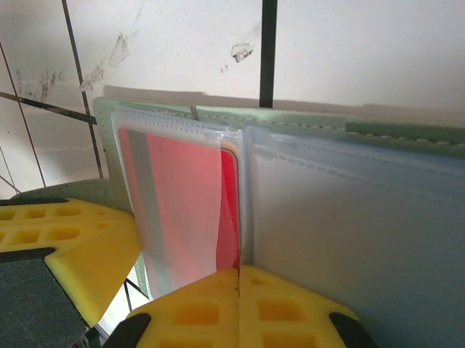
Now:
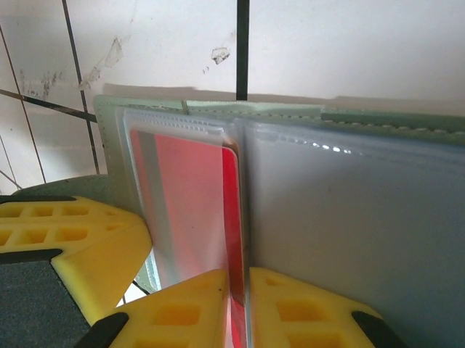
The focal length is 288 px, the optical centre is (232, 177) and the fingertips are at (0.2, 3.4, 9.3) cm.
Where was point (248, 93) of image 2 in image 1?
[273, 95]
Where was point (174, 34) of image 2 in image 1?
[187, 29]
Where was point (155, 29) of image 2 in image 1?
[166, 24]
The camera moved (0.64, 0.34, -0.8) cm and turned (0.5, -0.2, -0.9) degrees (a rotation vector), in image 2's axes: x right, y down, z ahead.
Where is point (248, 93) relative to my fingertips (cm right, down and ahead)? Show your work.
Same point in image 1: (273, 95)
Lens distortion: small
Corrected for the turn = (273, 95) rotated by (-0.5, 0.2, 0.9) degrees = (275, 98)
Disparity in x = 275 - 248 = 27 px
Pixels from centre = 275 - 232 = 43 px
Depth = (focal length × move right - pixels from centre × move ahead) / disparity = (288 × 0.64 - 43 × (-0.8)) / 27 = (184.32 - (-34.4)) / 27 = 218.72 / 27 = 8.1 cm
Right of the camera = (x - centre x) × depth / focal length = (248 - 232) × 8.1 / 288 = 0.4 cm
Down from the camera = (y - centre y) × depth / focal length = (93 - 177) × 8.1 / 288 = -2.4 cm
Offset = (right, down, depth) - fingertips = (0.4, -2.4, 8.1) - (0.2, 3.4, 9.3) = (0.2, -5.8, -1.2) cm
Between the fingers? no
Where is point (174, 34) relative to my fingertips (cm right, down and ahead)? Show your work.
Same point in image 1: (187, 29)
Lens distortion: small
Corrected for the turn = (187, 29) rotated by (-0.5, 0.2, 0.9) degrees = (191, 32)
Disparity in x = 191 - 174 = 17 px
Pixels from centre = 191 - 232 = -41 px
Depth = (focal length × move right - pixels from centre × move ahead) / disparity = (288 × 0.64 - (-41) × (-0.8)) / 17 = (184.32 - 32.8) / 17 = 151.52 / 17 = 8.9 cm
Right of the camera = (x - centre x) × depth / focal length = (174 - 232) × 8.9 / 288 = -1.8 cm
Down from the camera = (y - centre y) × depth / focal length = (34 - 177) × 8.9 / 288 = -4.4 cm
Offset = (right, down, depth) - fingertips = (-1.8, -4.4, 8.9) - (0.2, 3.4, 9.3) = (-2.0, -7.8, -0.4) cm
Between the fingers? no
